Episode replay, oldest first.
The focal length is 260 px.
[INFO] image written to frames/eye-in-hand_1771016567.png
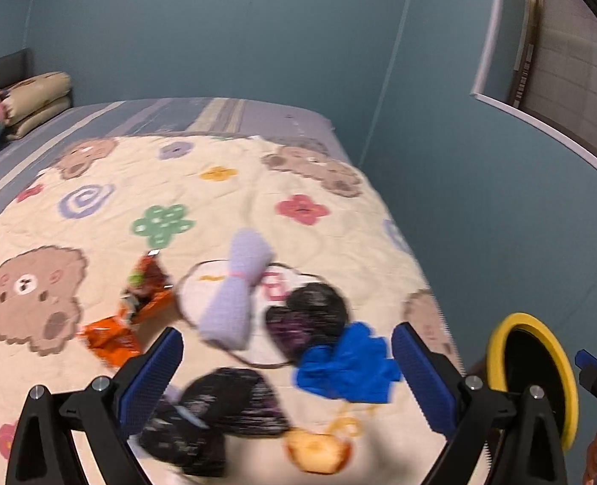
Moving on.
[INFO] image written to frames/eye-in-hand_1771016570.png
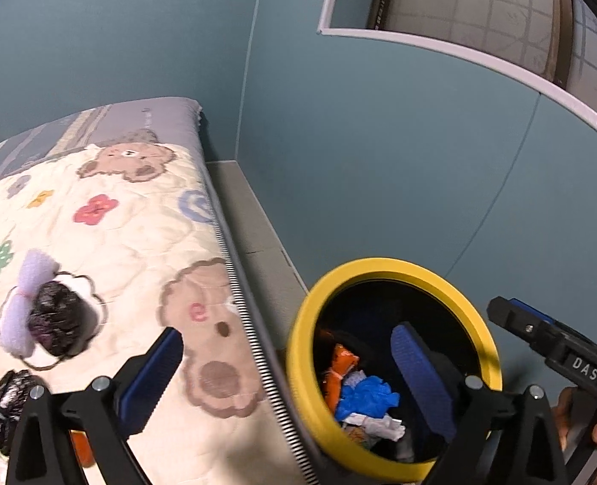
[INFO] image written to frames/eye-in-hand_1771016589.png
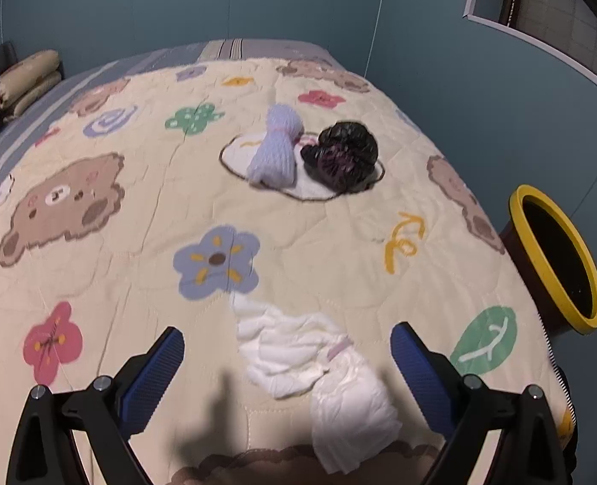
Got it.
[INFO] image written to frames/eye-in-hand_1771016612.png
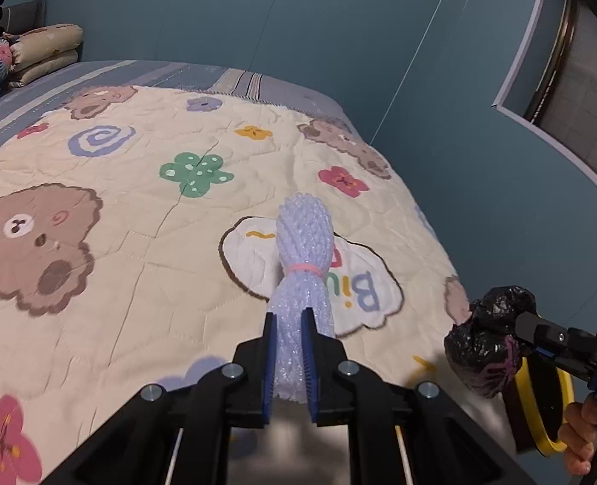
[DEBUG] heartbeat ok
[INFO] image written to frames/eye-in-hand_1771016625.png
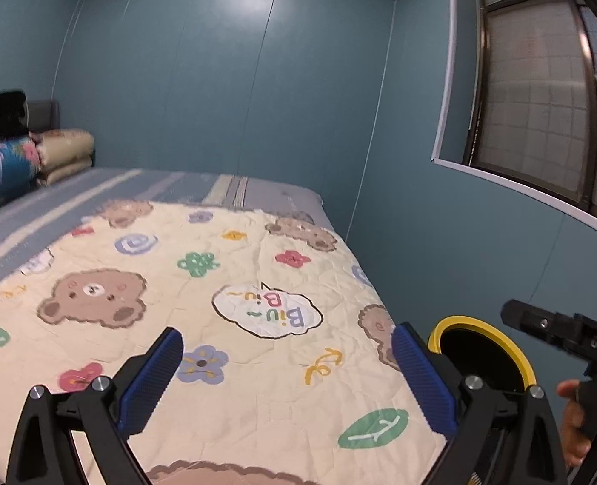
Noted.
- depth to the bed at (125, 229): 614mm
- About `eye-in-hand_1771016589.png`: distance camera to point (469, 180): 721mm
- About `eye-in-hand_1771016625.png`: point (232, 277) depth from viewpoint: 530mm
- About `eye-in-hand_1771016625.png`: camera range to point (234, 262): 579mm
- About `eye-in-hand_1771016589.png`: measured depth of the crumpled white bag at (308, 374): 146mm
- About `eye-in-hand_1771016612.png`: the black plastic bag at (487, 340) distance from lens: 119mm
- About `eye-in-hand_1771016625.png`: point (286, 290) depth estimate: 520mm
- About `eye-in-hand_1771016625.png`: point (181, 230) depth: 673mm
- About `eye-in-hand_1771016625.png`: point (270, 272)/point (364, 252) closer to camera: Point (270, 272)
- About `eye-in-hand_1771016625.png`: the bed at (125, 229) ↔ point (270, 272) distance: 433mm
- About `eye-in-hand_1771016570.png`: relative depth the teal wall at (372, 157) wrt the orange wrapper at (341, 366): 175mm
